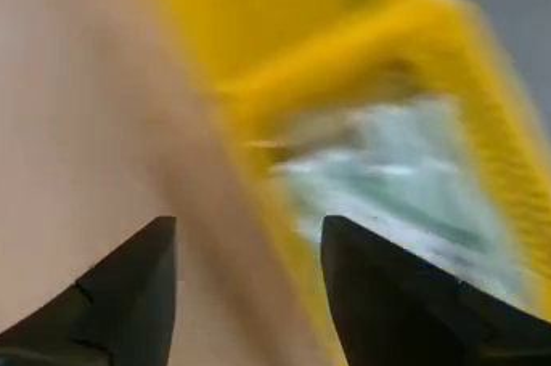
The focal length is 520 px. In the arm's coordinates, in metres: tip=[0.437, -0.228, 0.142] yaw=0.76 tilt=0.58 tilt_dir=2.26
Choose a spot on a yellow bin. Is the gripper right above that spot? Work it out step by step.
Yellow bin: pixel (455, 68)
Spot straight below the gripper: (213, 248)
Error right in the image ~ 0.101 m
Error up in the image ~ 0.075 m
Image right, in the arm's axes = (cos(yaw), sin(yaw)) = (cos(0.76), sin(0.76)) = (0.725, 0.689)
Image up, in the arm's axes = (-sin(yaw), cos(yaw)) = (-0.689, 0.725)
Move = error right * image right + error up * image up = 0.101 * (0.725, 0.689) + 0.075 * (-0.689, 0.725) = (0.022, 0.124) m
Target = tip + move = (0.437, -0.228) + (0.022, 0.124) = (0.459, -0.104) m
Length of the move = sqrt(0.022**2 + 0.124**2) = 0.126 m
Lined up (within 0.02 m)? 0.126 >= 0.02, so no
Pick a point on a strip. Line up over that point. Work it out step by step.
Strip: pixel (407, 185)
Spot straight below the gripper: (213, 248)
Error right in the image ~ 0.081 m
Error up in the image ~ 0.027 m
Image right, in the arm's axes = (cos(yaw), sin(yaw)) = (cos(0.76), sin(0.76)) = (0.725, 0.689)
Image up, in the arm's axes = (-sin(yaw), cos(yaw)) = (-0.689, 0.725)
Move = error right * image right + error up * image up = 0.081 * (0.725, 0.689) + 0.027 * (-0.689, 0.725) = (0.040, 0.075) m
Target = tip + move = (0.437, -0.228) + (0.040, 0.075) = (0.477, -0.153) m
Length of the move = sqrt(0.040**2 + 0.075**2) = 0.085 m
Already lined up (within 0.02 m)? 0.085 >= 0.02, so no
